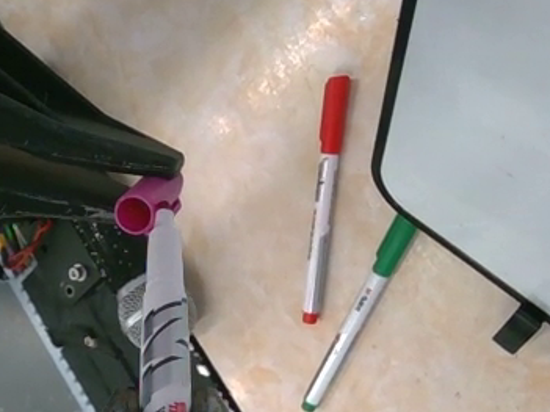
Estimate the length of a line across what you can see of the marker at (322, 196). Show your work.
True span ≈ 14.0 cm
Endpoints: (307, 323), (338, 76)
Span in the image = √((338 - 307)² + (323 - 76)²) = 249 px
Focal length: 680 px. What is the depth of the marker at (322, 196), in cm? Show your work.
Depth = focal length · true span / span in the image = 680 · 14.0 / 249 = 38.2 cm
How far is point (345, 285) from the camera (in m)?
0.396
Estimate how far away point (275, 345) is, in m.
0.432
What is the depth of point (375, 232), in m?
0.378
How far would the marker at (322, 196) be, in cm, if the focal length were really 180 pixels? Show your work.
Depth = focal length · true span / span in the image = 180 · 14.0 / 249 = 10.1 cm
